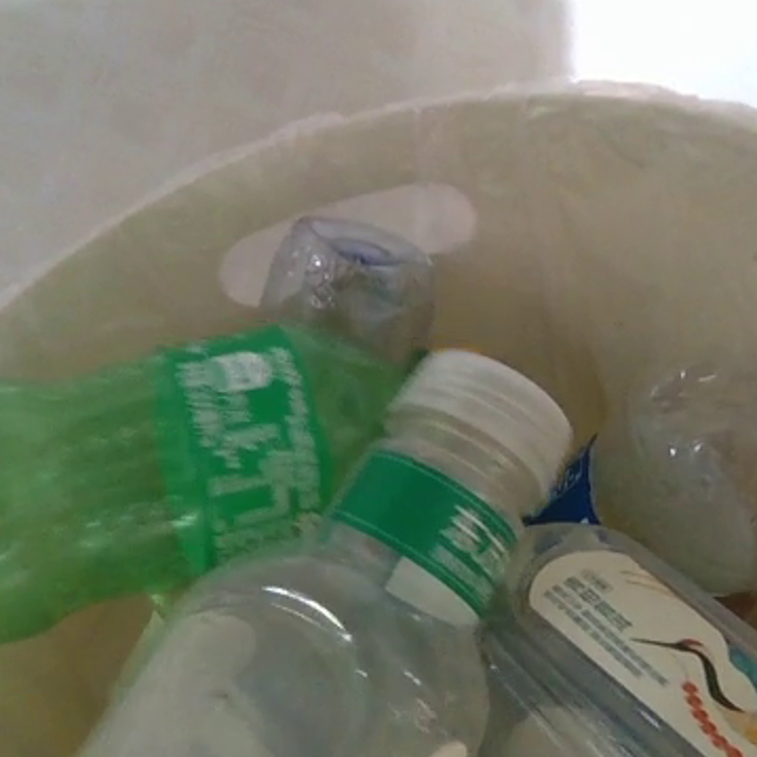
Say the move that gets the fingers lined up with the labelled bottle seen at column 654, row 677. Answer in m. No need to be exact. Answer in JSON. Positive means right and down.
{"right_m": 0.06, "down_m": 0.06}
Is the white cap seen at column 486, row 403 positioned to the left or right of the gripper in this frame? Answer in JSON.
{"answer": "right"}
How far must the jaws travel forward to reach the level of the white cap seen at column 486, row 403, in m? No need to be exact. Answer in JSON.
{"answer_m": 0.08}
